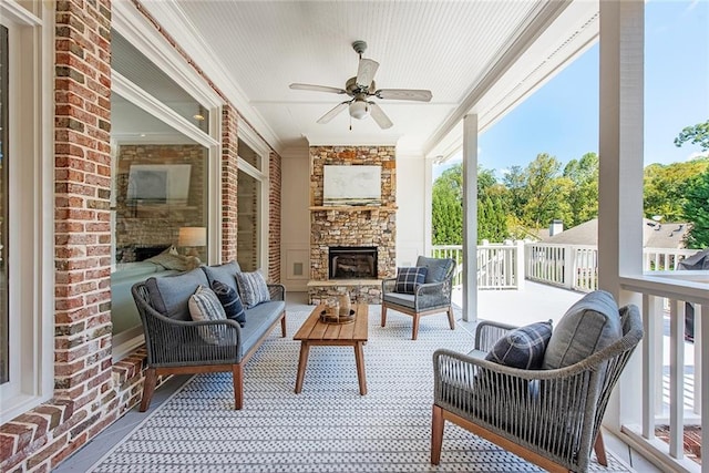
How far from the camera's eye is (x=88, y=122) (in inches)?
70.7

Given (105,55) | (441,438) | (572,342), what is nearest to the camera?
(572,342)

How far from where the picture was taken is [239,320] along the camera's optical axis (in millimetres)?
2582

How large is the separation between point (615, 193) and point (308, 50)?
2.76m

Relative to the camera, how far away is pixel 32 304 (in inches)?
64.1

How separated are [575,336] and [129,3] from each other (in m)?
3.39

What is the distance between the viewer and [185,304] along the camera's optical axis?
2.31 meters

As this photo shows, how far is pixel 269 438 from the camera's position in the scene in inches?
71.6

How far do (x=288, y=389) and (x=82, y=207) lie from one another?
72.1 inches

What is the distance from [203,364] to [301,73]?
304cm

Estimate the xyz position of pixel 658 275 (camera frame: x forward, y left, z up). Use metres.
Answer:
(1.80, -1.79, -0.23)

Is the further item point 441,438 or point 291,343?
point 291,343

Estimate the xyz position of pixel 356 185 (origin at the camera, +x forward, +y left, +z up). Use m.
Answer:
(5.64, -0.03, 0.94)

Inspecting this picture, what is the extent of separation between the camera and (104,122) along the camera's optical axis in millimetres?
1939

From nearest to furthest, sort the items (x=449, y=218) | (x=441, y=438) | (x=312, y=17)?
1. (x=441, y=438)
2. (x=312, y=17)
3. (x=449, y=218)

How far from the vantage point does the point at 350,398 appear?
226 cm

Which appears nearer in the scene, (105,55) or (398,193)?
(105,55)

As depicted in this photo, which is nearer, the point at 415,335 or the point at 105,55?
the point at 105,55

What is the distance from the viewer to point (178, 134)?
3.17m

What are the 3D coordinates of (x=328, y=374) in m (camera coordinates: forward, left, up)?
(2.63, 0.22, -1.19)

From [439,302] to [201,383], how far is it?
2.66m

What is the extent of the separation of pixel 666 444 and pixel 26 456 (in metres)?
3.20

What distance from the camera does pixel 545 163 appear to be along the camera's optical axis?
10.7 m
